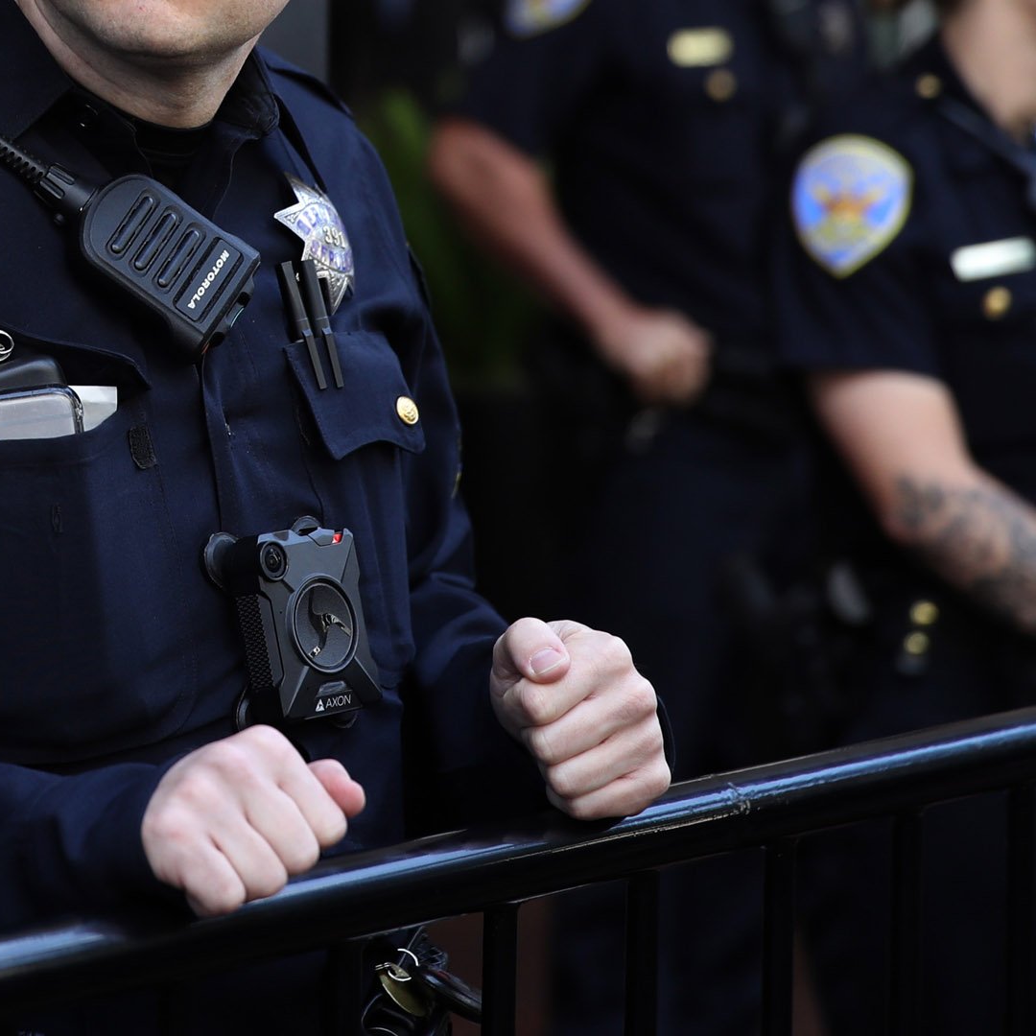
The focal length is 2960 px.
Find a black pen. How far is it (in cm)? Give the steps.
Location: (301, 317)
Edges: (283, 264), (323, 388)
Size in the image = √((323 − 283)² + (388 − 264)²) = 130 px
True size ≈ 5.4 cm
Depth = focal length × true size ÷ size in the image = 2960 × 5.4 ÷ 130 = 123.0 cm
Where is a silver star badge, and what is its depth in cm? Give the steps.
Location: (321, 238)
Edges: (290, 176), (343, 299)
Size in the image = √((343 − 290)² + (299 − 176)²) = 134 px
True size ≈ 5.7 cm
Depth = focal length × true size ÷ size in the image = 2960 × 5.7 ÷ 134 = 125.9 cm
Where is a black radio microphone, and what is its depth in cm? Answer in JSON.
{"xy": [128, 233], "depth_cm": 114.8}
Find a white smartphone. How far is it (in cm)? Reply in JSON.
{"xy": [25, 413], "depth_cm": 111.7}
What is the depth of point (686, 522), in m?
2.27
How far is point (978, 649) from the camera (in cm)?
200.2
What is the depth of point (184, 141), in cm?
120.8
